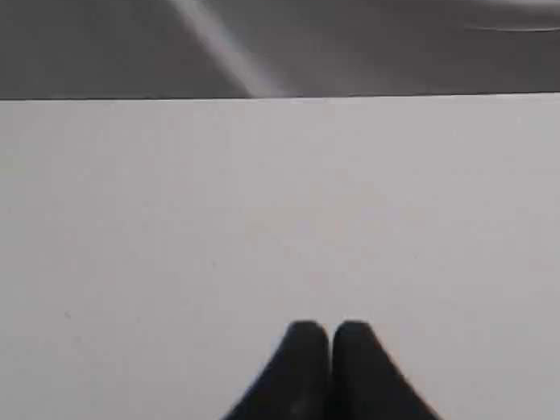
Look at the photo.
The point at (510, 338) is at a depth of 40 centimeters.
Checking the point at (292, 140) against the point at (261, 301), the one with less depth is the point at (261, 301).
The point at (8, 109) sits 64 centimeters from the camera.
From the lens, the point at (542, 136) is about 63 centimeters away.
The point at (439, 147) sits 61 centimeters from the camera.
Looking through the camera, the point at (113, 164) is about 56 centimeters away.
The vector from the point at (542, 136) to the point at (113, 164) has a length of 37 centimeters.
